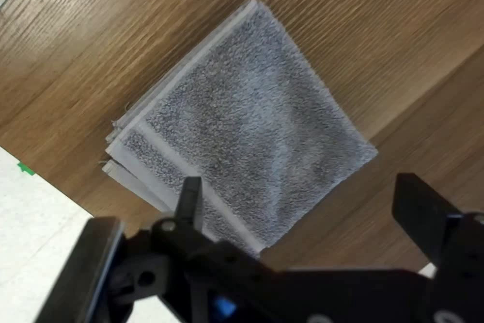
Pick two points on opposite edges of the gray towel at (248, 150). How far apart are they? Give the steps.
Real size ~ 16.8 cm
Edge pixels: (176, 66), (303, 214)
Size in the image = sqrt((303 - 176)**2 + (214 - 66)**2) = 195 px
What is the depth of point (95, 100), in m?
0.288
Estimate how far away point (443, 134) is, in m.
0.335
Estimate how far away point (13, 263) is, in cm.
106.6
